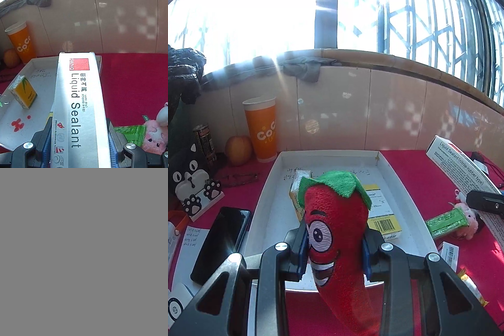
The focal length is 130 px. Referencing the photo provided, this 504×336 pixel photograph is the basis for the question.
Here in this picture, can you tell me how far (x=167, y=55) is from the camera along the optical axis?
400mm

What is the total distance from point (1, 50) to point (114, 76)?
0.537 metres

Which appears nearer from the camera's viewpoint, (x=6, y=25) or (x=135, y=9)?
(x=135, y=9)

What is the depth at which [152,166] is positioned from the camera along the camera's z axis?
62 millimetres

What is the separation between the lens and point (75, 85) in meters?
0.124

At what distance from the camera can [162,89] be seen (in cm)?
29.4

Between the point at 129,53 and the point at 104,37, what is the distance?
0.104 metres

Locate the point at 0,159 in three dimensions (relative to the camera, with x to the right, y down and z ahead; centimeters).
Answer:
(-5.4, 4.9, 6.2)

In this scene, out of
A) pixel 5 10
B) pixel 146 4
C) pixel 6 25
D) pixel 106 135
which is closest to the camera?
pixel 106 135

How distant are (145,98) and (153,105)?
29mm

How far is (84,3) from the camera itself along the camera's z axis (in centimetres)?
36.3

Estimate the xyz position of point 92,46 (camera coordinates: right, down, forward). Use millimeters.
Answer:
(33, -137, 460)

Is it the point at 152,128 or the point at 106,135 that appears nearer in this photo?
the point at 106,135

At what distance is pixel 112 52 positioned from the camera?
18.15 inches

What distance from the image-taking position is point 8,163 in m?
0.061

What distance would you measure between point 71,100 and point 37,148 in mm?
52

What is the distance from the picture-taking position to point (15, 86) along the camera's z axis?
0.274 m

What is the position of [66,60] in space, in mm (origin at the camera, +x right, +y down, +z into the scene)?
(-19, -27, 146)

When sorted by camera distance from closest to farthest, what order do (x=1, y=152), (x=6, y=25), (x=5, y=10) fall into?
(x=1, y=152)
(x=5, y=10)
(x=6, y=25)

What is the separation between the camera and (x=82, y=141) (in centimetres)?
8.8

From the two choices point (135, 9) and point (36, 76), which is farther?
point (36, 76)

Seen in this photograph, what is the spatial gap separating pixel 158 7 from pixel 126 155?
16.91 inches

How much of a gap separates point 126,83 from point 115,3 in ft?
0.811
